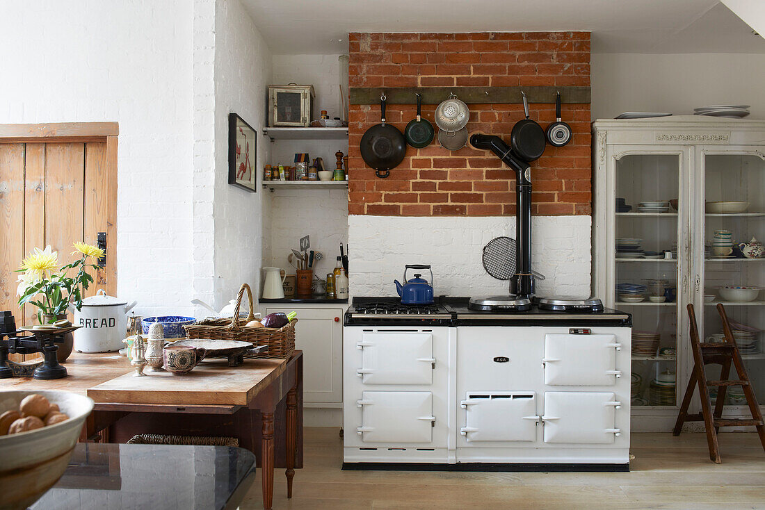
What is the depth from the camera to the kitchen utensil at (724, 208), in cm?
371.5
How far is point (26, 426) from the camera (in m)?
0.774
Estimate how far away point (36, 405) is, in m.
0.825
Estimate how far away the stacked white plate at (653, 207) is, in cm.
369.3
